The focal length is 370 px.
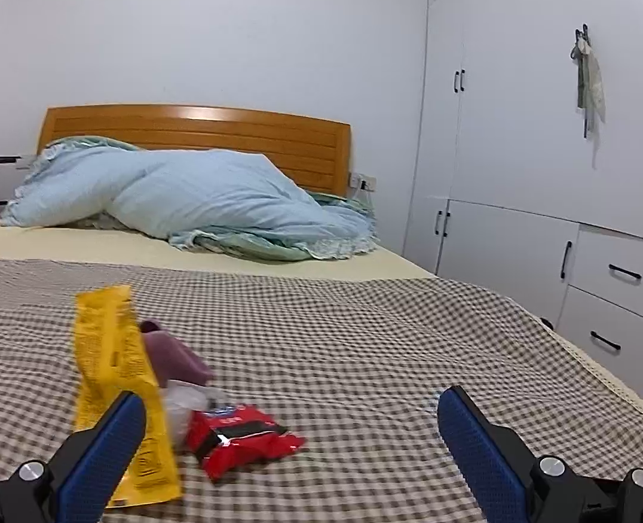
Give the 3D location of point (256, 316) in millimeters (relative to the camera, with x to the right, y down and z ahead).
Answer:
(-100, 84, 558)

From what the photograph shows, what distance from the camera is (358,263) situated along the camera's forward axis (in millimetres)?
1067

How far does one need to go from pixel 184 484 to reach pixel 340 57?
7.082 feet

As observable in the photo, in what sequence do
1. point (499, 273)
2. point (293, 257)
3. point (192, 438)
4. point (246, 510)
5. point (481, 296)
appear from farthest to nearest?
point (499, 273) → point (293, 257) → point (481, 296) → point (192, 438) → point (246, 510)

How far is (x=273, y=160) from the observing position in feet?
6.085

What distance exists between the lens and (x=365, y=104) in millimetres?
1978

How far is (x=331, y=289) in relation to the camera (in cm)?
75.4

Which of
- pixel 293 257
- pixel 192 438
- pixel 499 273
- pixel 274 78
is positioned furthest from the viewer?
pixel 274 78

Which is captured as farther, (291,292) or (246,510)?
(291,292)

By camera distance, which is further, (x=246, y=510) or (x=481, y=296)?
(x=481, y=296)

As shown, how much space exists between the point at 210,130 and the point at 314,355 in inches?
64.12

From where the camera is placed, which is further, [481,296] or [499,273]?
[499,273]

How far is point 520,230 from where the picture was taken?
1.224m

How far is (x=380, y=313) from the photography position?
627 mm

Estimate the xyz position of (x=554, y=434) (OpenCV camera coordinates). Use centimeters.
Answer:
(25.7, 17.8, 30.6)

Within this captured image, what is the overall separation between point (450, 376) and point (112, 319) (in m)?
0.390

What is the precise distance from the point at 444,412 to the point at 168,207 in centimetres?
109.8

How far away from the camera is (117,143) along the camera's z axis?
149.3 cm

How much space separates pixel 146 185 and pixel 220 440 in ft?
3.613

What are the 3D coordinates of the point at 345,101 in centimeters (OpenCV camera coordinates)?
(14.8, -90.6, 195.1)

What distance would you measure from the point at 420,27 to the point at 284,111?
1081mm

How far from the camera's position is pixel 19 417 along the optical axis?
211mm

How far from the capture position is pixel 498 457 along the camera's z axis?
73mm
